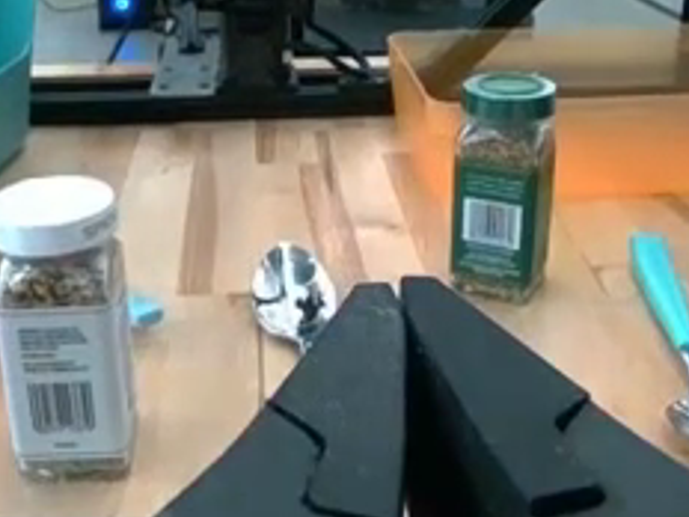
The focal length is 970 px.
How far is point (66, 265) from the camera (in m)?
0.331
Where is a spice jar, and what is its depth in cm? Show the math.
Position in the image: (57, 322)
Edge pixels: (49, 176), (72, 472)
Span in pixels = √((72 - 49)² + (472 - 176)²) = 297 px
Real span ≈ 11.1 cm
Depth = focal length × real span / span in pixels = 970 × 11.1 / 297 = 36.3 cm
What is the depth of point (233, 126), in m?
0.746
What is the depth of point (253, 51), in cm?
75.9
